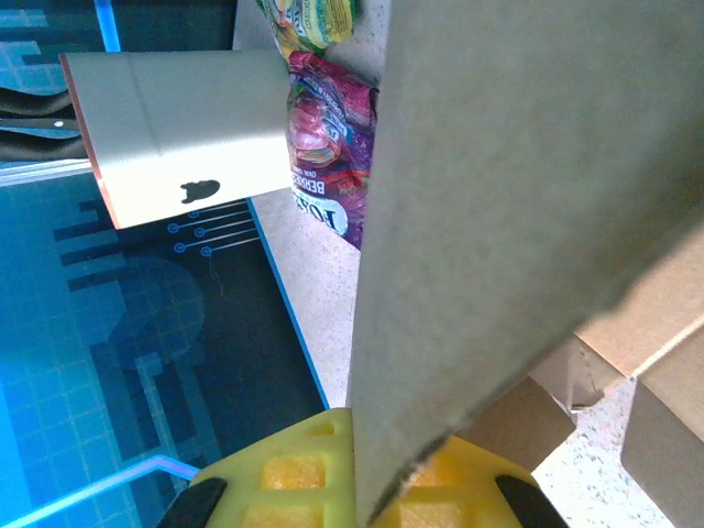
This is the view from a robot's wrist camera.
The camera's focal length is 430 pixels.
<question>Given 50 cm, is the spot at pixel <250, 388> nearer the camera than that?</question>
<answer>no</answer>
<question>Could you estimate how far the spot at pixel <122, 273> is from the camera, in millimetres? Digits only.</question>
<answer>679</answer>
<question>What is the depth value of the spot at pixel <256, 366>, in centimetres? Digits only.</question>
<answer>70.6</answer>
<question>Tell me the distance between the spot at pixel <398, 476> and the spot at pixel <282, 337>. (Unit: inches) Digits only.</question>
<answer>27.3</answer>
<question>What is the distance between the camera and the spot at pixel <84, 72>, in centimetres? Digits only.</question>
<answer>35.8</answer>
